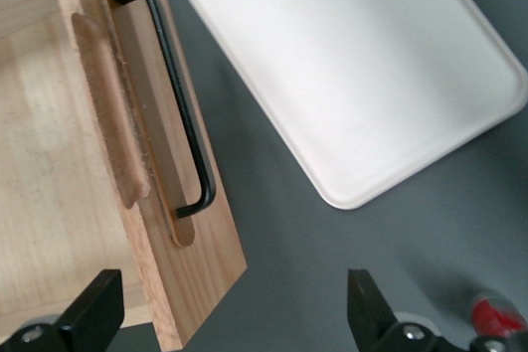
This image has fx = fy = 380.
gap fingertips the drawer at (x=70, y=174): 26.2 cm
